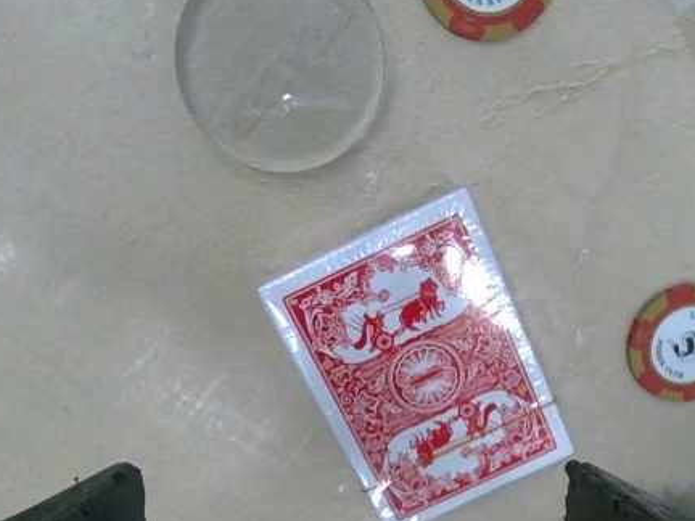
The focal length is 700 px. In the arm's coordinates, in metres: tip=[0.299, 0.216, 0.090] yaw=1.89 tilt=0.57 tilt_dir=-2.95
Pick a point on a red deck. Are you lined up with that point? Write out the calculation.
Red deck: at (415, 385)
Going straight down, the gripper lands at: (338, 386)
Error right in the picture ≈ 0.024 m
Error up in the picture ≈ 0.000 m
Picture right, in the arm's axes = (cos(yaw), sin(yaw)) = (cos(1.89), sin(1.89)) = (-0.314, 0.949)
Picture up, in the arm's axes = (-sin(yaw), cos(yaw)) = (-0.949, -0.314)
Move = error right × picture right + error up × picture up = 0.024 × (-0.314, 0.949) + 0.000 × (-0.949, -0.314) = (-0.008, 0.023) m
New position = tip + move = (0.299, 0.216) + (-0.008, 0.023) = (0.291, 0.239) m
Distance to move = √((-0.008)² + 0.023²) = 0.024 m
Lined up (within 0.02 m)? 0.024 ≥ 0.02, so no
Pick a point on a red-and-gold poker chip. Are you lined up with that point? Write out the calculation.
Red-and-gold poker chip: at (687, 341)
Going straight down, the gripper lands at: (338, 386)
Error right in the picture ≈ 0.114 m
Error up in the picture ≈ 0.012 m
Picture right, in the arm's axes = (cos(yaw), sin(yaw)) = (cos(1.89), sin(1.89)) = (-0.314, 0.949)
Picture up, in the arm's axes = (-sin(yaw), cos(yaw)) = (-0.949, -0.314)
Move = error right × picture right + error up × picture up = 0.114 × (-0.314, 0.949) + 0.012 × (-0.949, -0.314) = (-0.047, 0.104) m
New position = tip + move = (0.299, 0.216) + (-0.047, 0.104) = (0.252, 0.320) m
Distance to move = √((-0.047)² + 0.104²) = 0.114 m
Lined up (within 0.02 m)? 0.114 ≥ 0.02, so no
